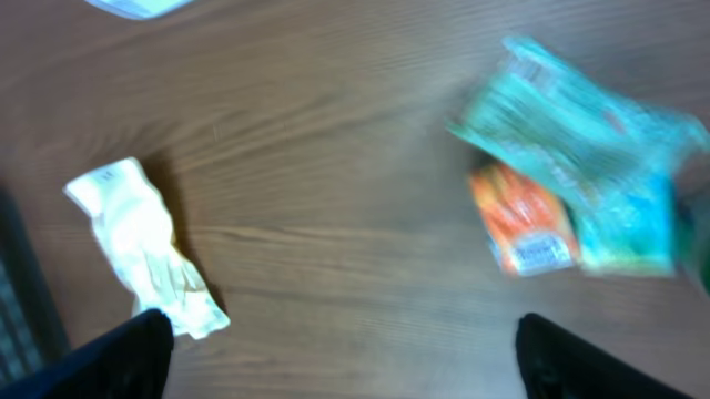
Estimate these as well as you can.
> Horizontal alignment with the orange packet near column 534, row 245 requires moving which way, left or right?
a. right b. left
a
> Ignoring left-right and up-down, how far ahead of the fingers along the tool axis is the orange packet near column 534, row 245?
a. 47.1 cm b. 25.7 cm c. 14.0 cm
c
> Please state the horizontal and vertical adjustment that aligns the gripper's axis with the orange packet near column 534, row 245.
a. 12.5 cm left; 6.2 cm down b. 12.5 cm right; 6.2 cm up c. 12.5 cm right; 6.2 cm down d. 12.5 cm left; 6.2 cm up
c
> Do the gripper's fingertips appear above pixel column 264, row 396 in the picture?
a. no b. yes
b
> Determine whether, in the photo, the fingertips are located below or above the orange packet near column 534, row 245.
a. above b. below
b
